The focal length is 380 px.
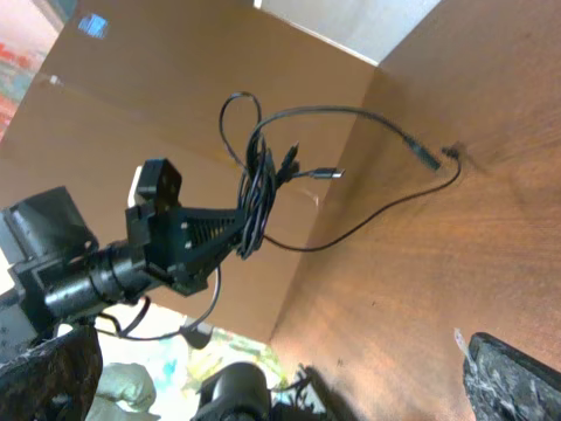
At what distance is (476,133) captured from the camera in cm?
42.1

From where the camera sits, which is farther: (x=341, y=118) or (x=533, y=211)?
(x=341, y=118)

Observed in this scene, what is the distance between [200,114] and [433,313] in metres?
0.783

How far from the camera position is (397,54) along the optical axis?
0.857 meters

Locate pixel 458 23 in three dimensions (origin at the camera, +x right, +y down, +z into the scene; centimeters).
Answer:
(28.4, -29.7, 59.4)

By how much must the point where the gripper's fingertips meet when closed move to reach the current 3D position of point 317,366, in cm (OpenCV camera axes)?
(5.7, 21.1, 50.0)

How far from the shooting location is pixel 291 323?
0.826 metres

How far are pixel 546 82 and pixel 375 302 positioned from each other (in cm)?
30.6

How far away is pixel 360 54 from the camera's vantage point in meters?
1.035

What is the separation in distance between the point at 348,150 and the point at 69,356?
913 millimetres

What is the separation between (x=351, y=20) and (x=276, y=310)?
2.439ft

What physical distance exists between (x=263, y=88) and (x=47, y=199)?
0.744 m

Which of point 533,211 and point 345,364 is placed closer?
point 533,211

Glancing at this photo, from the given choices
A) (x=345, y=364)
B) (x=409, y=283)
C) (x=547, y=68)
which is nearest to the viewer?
(x=547, y=68)

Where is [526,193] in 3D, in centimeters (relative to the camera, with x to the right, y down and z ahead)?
(20.6, -1.4, 31.2)

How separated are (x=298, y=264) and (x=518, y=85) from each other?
0.688 meters

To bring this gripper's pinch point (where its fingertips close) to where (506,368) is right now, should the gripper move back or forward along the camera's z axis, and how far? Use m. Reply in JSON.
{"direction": "back", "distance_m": 0.018}

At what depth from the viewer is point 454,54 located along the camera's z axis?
562 millimetres

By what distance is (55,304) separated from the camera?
0.352 m

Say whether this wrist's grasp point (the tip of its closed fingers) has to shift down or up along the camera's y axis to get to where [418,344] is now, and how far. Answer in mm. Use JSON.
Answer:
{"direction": "down", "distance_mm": 97}

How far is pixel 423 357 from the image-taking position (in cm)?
35.6

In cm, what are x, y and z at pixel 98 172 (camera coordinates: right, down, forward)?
(-44.3, -9.3, 92.9)

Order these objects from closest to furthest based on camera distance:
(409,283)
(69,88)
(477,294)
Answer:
(477,294), (409,283), (69,88)

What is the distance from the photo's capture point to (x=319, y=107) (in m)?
1.006

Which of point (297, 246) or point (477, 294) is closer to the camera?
point (477, 294)

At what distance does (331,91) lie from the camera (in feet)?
3.385

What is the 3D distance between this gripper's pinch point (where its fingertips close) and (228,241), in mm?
267
